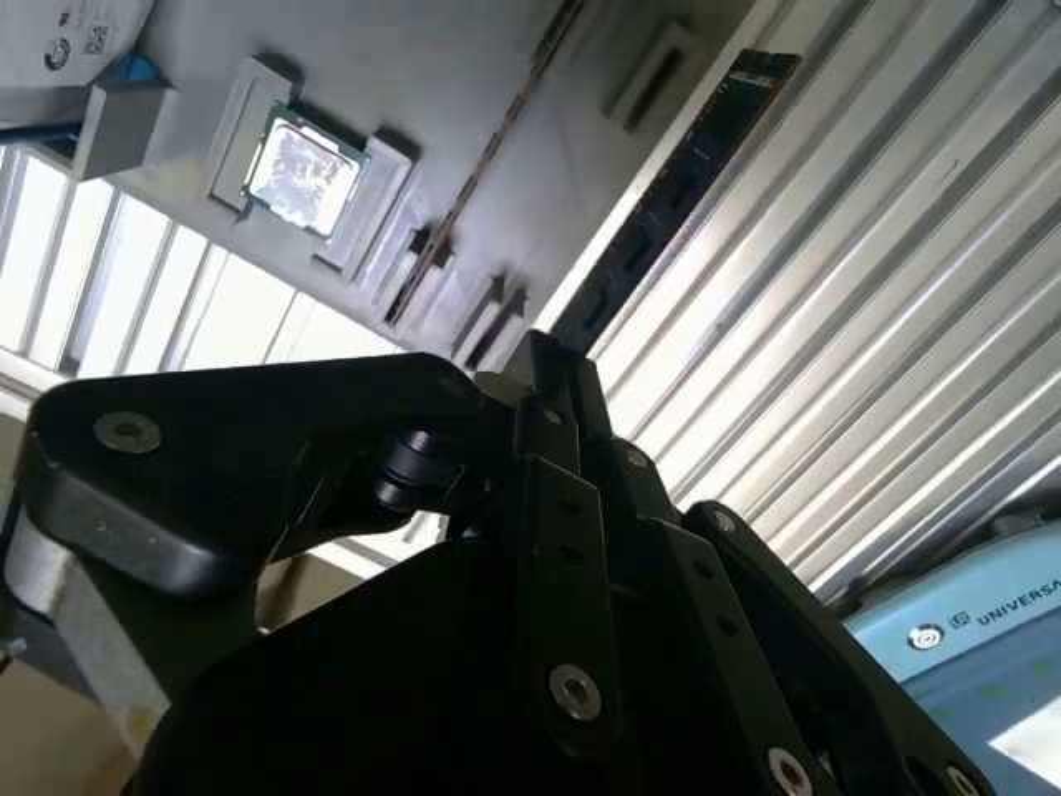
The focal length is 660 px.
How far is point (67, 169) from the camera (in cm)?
21.5
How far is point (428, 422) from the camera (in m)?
0.102
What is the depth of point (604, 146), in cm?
24.1
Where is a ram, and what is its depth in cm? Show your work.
Position in the image: (663, 206)
Opposite edges: (563, 342), (773, 53)
Span in the image = √((773 - 563)² + (342 - 53)²) = 357 px
True span ≈ 7.5 cm
Distance from the camera = focal length · true span / span in the image = 660 · 7.5 / 357 = 13.9 cm
